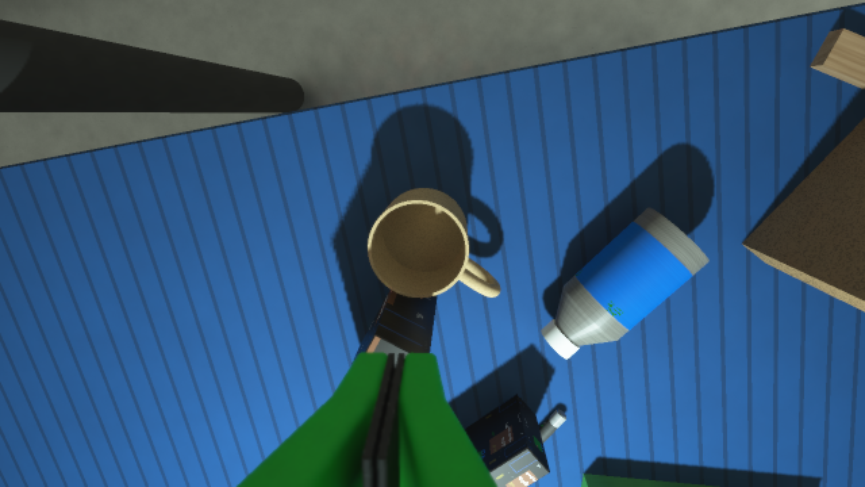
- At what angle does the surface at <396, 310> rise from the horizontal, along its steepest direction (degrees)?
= 90
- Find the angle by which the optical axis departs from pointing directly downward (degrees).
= 16
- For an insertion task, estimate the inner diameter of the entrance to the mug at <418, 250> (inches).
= 2.6
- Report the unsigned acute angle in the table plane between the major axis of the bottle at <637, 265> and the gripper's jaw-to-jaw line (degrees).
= 47
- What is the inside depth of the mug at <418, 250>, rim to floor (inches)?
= 2.0
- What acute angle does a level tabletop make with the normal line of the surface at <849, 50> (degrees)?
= 90
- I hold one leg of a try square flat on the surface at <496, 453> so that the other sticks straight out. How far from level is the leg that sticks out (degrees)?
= 0
